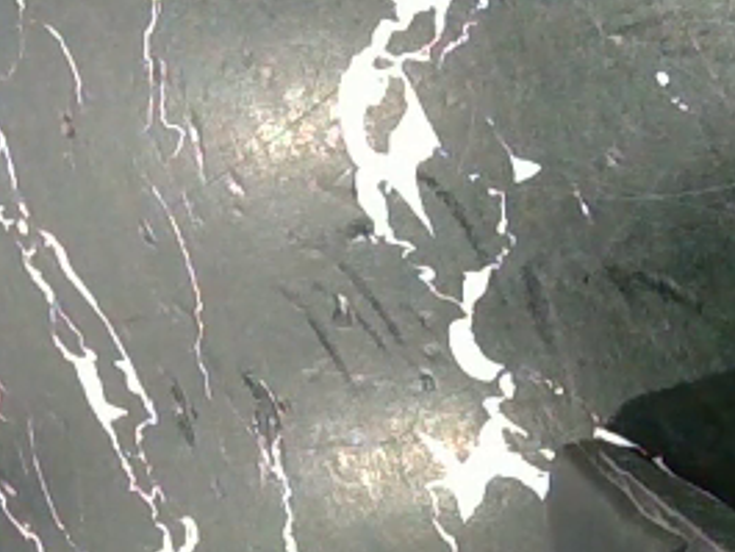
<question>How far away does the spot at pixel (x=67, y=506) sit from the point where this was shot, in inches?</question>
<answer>9.2 inches.</answer>
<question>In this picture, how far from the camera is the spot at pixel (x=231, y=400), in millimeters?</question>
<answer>192 millimeters.</answer>
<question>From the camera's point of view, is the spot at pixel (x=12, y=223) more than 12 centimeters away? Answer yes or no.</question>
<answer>Yes.</answer>
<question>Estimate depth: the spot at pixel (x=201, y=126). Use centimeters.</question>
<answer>18.0 centimeters.</answer>
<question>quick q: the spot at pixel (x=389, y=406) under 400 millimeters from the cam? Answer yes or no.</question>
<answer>Yes.</answer>
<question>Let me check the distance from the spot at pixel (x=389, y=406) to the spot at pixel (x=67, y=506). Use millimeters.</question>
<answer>97 millimeters.</answer>
